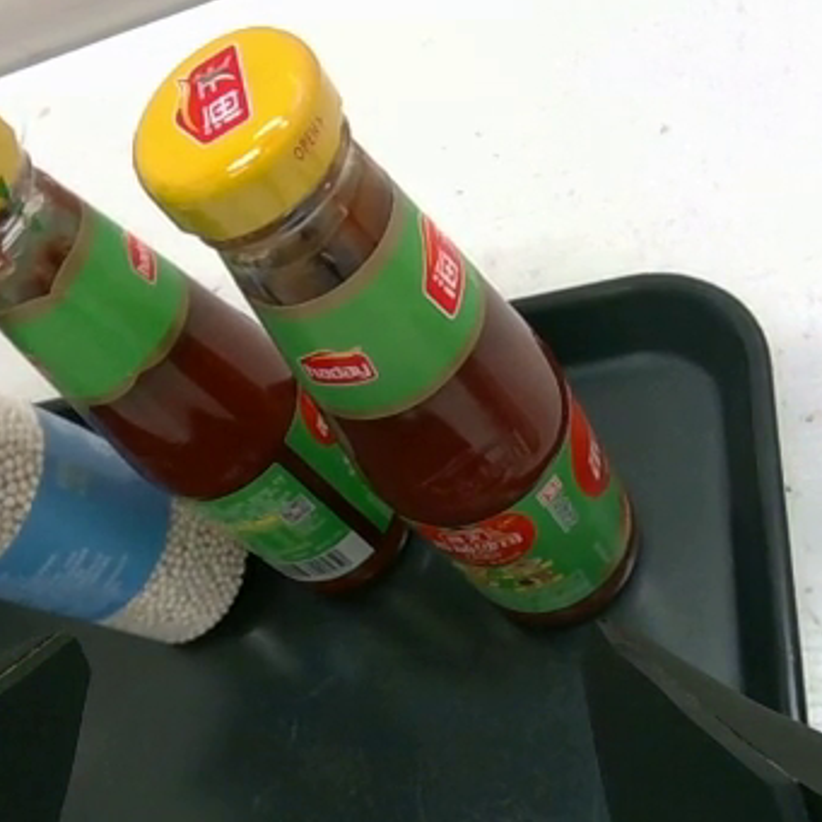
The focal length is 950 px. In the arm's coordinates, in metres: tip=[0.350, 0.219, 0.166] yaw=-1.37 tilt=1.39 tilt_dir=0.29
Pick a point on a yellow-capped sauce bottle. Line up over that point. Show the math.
Yellow-capped sauce bottle: at (464, 423)
Spot straight below the gripper: (583, 819)
Gap right in the image ≈ 0.014 m (as if seen from straight overhead; perspective puts the point's pixel left of the landing spot)
Gap up in the image ≈ 0.057 m
Image right, in the arm's axes = (cos(yaw), sin(yaw)) = (cos(-1.37), sin(-1.37)) = (0.199, -0.980)
Image up, in the arm's axes = (-sin(yaw), cos(yaw)) = (0.980, 0.199)
Move = gap right × image right + gap up × image up = 0.014 × (0.199, -0.980) + 0.057 × (0.980, 0.199) = (0.059, -0.002) m
Goal = tip + move = (0.350, 0.219) + (0.059, -0.002) = (0.409, 0.217) m
Length of the move = √(0.059² + (-0.002)²) = 0.059 m
Lined up already (within 0.02 m)? 0.059 ≥ 0.02, so no
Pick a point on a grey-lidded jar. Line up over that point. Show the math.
Grey-lidded jar: at (51, 526)
Spot straight below the gripper: (583, 819)
Gap right in the image ≈ -0.120 m
Gap up in the image ≈ 0.077 m
Image right, in the arm's axes = (cos(yaw), sin(yaw)) = (cos(-1.37), sin(-1.37)) = (0.199, -0.980)
Image up, in the arm's axes = (-sin(yaw), cos(yaw)) = (0.980, 0.199)
Move = gap right × image right + gap up × image up = -0.120 × (0.199, -0.980) + 0.077 × (0.980, 0.199) = (0.052, 0.133) m
Goal = tip + move = (0.350, 0.219) + (0.052, 0.133) = (0.402, 0.352) m
Length of the move = √(0.052² + 0.133²) = 0.143 m
Lined up already (within 0.02 m)? 0.143 ≥ 0.02, so no
